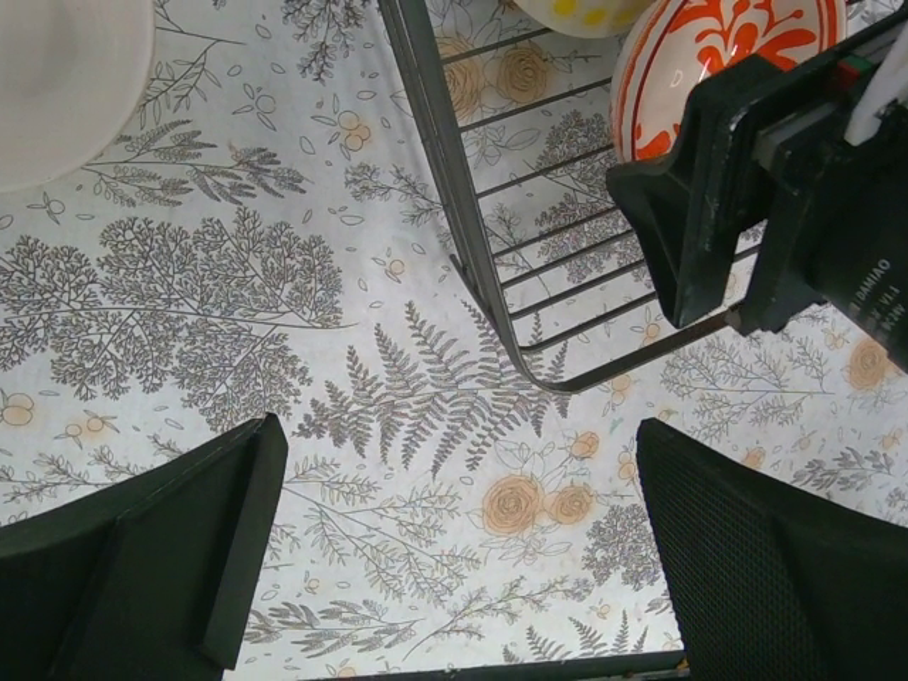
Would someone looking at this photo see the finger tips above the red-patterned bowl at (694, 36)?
no
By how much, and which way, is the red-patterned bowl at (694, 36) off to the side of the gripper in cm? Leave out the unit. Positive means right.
10.2
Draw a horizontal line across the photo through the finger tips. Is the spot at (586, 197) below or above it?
above
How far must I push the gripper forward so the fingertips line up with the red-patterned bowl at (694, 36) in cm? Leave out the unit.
19.2
